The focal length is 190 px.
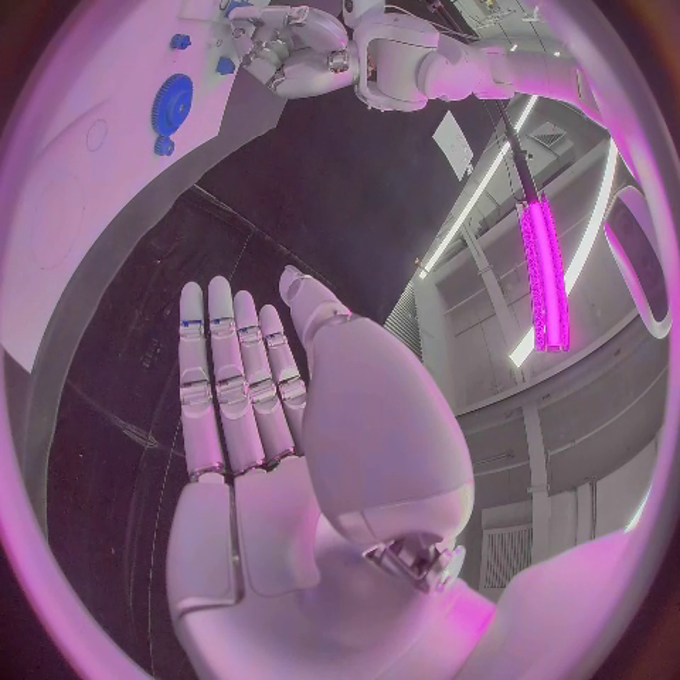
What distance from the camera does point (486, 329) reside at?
2.154 meters

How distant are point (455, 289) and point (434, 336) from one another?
0.925 m

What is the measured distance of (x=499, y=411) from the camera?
146.4 cm

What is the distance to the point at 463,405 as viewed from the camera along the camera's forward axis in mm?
2065

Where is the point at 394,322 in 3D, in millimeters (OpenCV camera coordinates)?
(500, -112, 1518)

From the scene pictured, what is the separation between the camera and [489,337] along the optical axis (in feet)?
6.833

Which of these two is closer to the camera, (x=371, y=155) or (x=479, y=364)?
(x=371, y=155)

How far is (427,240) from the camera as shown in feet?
3.504

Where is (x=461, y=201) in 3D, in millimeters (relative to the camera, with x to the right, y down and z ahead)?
(1643, -1420, 1896)

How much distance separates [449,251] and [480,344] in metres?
1.198

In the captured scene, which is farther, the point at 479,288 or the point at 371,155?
the point at 479,288

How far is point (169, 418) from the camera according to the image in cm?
51.8

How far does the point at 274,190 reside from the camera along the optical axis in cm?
77.1

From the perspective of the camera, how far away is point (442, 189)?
3.018 feet

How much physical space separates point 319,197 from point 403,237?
523 mm

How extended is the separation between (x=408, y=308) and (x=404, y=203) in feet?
3.179

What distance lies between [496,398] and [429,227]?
1.502 m

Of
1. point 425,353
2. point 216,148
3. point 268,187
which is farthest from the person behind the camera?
point 425,353

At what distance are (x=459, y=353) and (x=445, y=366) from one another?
20.94 inches

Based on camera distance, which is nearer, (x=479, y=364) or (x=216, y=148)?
(x=216, y=148)

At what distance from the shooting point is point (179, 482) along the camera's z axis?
468 millimetres

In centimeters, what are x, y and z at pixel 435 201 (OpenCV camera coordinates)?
(62.4, -67.4, 95.7)

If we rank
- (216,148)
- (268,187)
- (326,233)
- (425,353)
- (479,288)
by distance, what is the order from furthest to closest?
(479,288)
(425,353)
(326,233)
(268,187)
(216,148)
